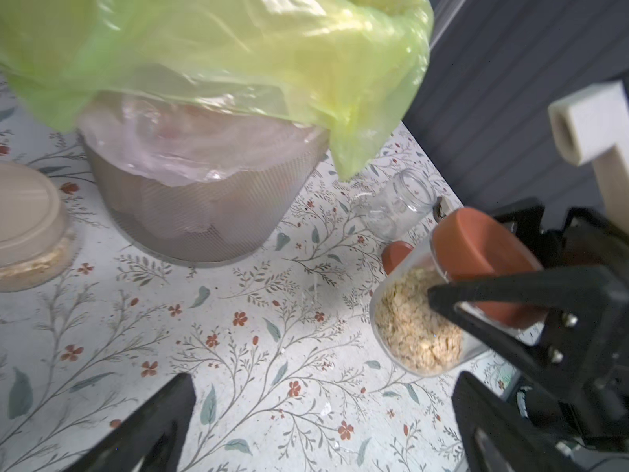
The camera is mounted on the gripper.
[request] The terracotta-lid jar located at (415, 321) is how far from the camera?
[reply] It's roughly 18.2 centimeters from the lens.
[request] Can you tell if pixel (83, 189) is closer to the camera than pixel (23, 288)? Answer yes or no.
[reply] No
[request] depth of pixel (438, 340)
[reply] Depth: 17.8 centimeters.
